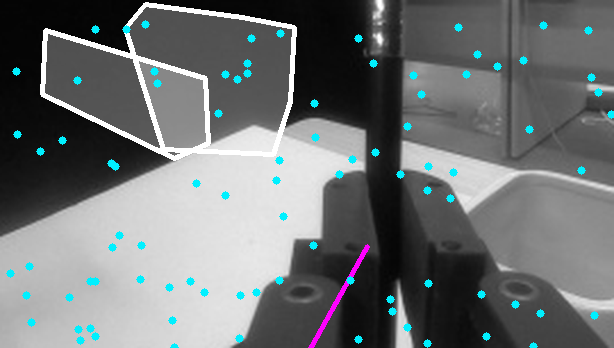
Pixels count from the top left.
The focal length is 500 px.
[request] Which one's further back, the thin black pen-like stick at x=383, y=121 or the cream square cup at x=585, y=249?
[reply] The cream square cup
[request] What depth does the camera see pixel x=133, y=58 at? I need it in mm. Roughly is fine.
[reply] 1129 mm
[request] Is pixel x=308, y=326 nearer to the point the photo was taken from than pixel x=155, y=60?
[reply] Yes
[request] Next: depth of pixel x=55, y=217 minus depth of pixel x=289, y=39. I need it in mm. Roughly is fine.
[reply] -884 mm
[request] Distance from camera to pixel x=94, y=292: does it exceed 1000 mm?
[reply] No
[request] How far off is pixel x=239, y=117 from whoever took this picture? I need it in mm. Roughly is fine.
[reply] 1368 mm
